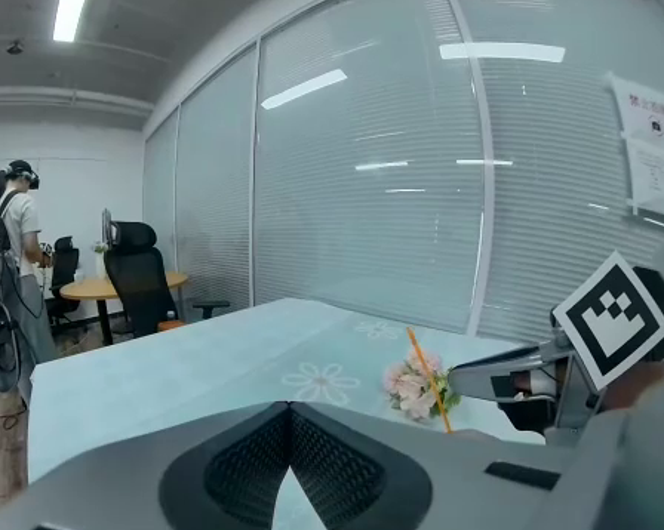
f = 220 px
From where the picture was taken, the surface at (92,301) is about 1876 mm away.
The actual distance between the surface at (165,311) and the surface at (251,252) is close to 621 mm.
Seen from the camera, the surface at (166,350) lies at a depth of 447 mm.
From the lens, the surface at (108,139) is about 1886 mm away.
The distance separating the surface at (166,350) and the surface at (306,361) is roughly 363 mm.
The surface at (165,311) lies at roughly 1050 mm from the camera.
